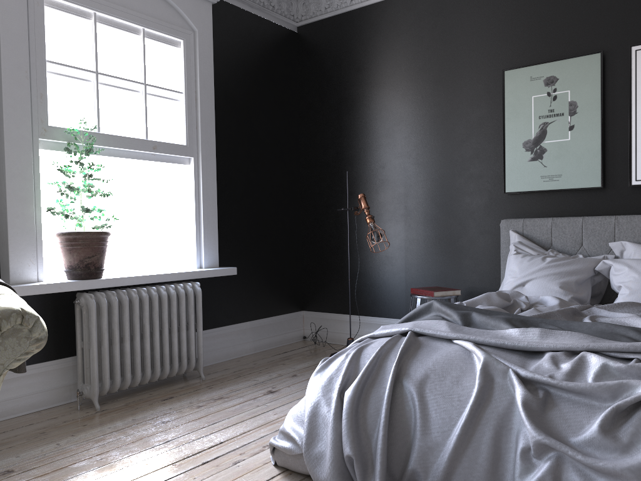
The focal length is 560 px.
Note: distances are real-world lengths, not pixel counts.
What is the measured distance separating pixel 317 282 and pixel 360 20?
2801mm

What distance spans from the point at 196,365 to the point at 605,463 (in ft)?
11.3

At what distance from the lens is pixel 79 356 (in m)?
3.97

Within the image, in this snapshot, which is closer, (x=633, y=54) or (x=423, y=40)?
(x=633, y=54)

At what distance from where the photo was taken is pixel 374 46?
5638mm

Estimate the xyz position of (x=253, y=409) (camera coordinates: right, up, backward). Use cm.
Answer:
(-46, -109, -383)

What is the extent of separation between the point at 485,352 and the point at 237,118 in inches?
154

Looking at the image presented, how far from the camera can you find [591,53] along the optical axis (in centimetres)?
439

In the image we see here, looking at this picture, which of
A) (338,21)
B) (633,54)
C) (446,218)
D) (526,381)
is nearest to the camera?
(526,381)

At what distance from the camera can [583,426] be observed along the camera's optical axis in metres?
2.01

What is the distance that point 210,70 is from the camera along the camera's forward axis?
5.03 meters

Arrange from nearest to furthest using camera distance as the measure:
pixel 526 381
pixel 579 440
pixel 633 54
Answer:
pixel 579 440 → pixel 526 381 → pixel 633 54

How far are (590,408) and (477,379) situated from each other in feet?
1.40

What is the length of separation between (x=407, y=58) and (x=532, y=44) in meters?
1.19

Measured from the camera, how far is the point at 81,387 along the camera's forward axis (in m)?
3.95

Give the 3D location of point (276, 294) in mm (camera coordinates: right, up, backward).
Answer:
(-469, -464, -5980)

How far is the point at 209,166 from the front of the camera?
16.5 ft

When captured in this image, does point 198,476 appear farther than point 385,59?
No

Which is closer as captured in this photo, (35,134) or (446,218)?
(35,134)

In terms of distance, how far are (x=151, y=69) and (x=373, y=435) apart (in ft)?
11.7

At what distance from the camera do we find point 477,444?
86.1 inches

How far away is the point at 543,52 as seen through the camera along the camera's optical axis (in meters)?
4.67

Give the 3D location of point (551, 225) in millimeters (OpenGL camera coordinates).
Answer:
(1881, 210, -4526)
